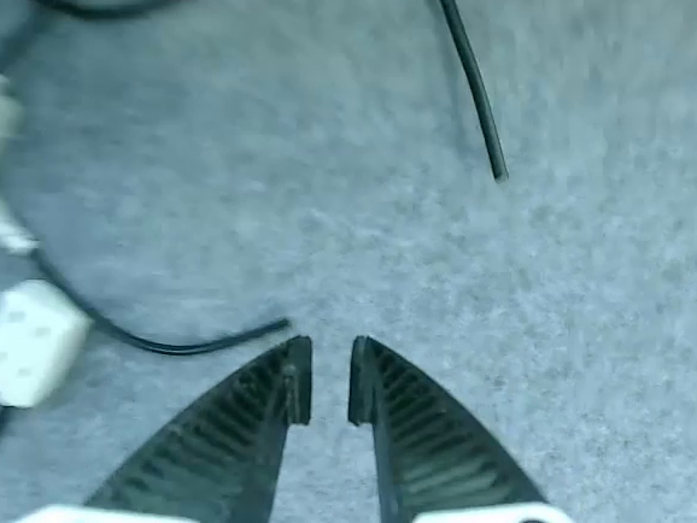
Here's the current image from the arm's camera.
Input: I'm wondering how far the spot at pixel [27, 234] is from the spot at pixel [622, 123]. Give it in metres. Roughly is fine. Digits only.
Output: 0.25
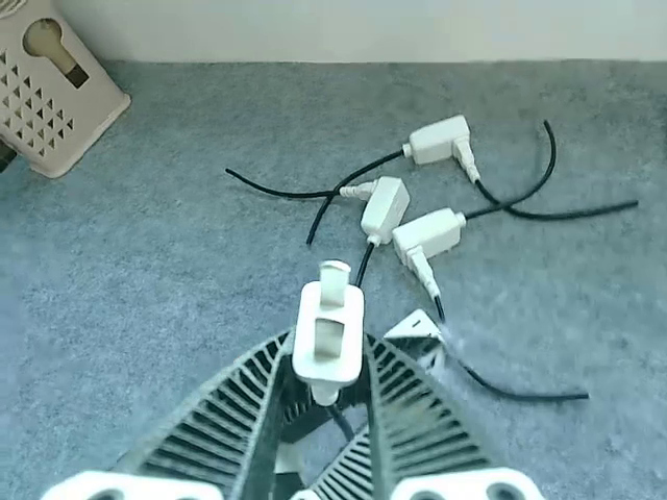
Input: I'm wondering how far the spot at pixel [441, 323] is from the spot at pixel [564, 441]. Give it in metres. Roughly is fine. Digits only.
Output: 0.10
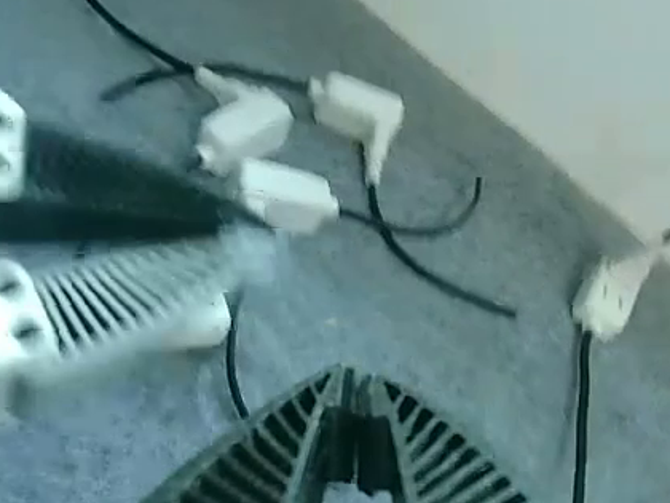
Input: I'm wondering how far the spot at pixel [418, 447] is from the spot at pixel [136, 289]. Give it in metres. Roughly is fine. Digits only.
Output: 0.08
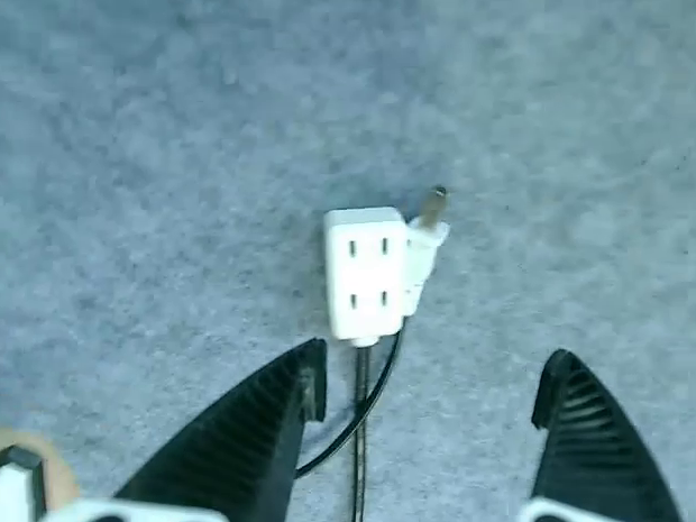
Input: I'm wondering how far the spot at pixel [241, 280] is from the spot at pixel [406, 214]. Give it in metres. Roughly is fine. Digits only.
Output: 0.07
